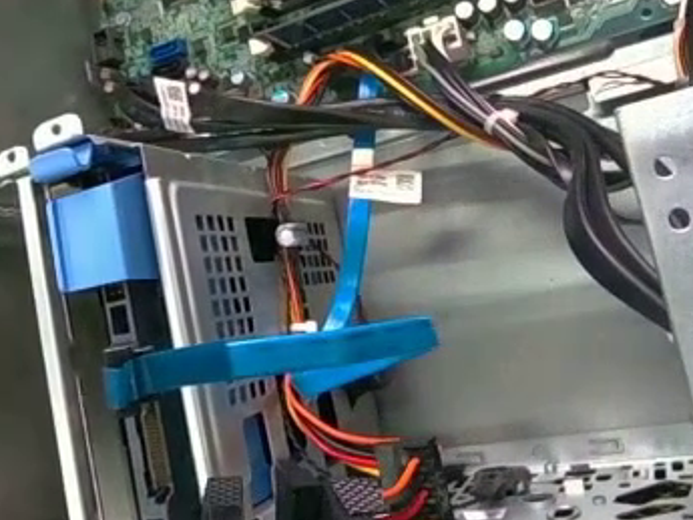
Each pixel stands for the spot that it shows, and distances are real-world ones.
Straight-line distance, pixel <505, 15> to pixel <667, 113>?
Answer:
16.4 cm
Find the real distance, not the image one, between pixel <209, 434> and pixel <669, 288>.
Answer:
11.9 cm
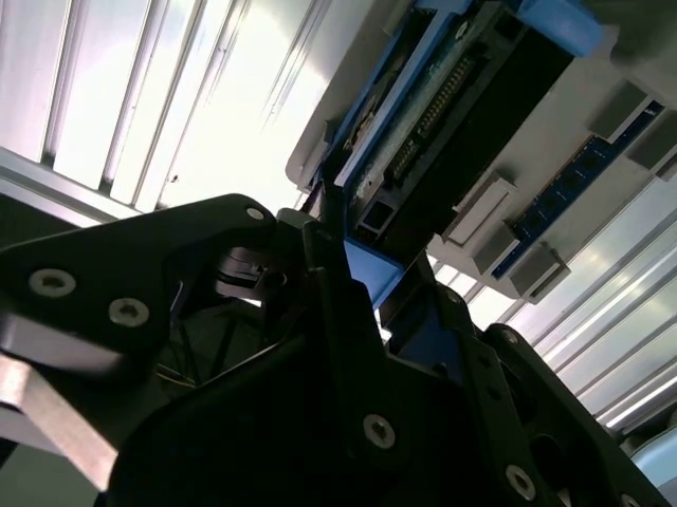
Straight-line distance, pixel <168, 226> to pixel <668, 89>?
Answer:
13.7 cm
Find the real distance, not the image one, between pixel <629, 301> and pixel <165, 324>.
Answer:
37.6 cm
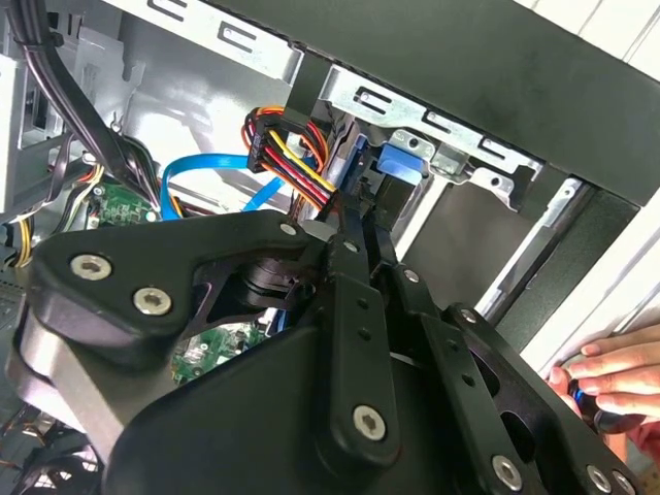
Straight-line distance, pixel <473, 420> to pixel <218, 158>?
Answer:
16.0 cm
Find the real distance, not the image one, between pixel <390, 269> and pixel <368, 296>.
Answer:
3.9 cm
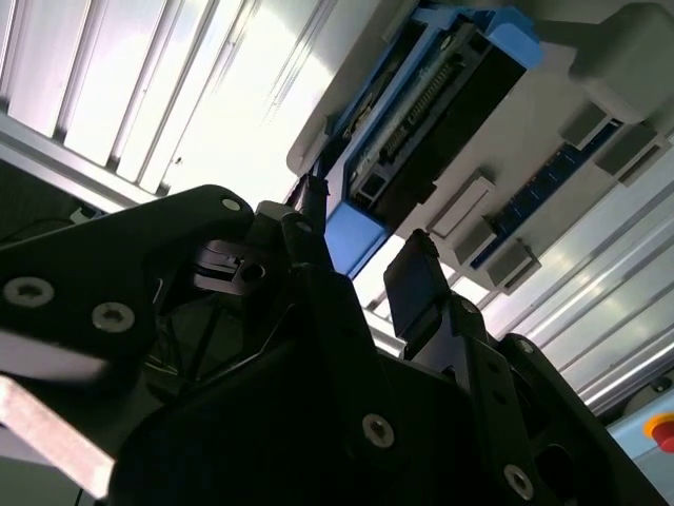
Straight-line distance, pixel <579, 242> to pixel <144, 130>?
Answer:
34.6 cm
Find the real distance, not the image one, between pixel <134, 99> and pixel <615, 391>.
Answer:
51.3 cm
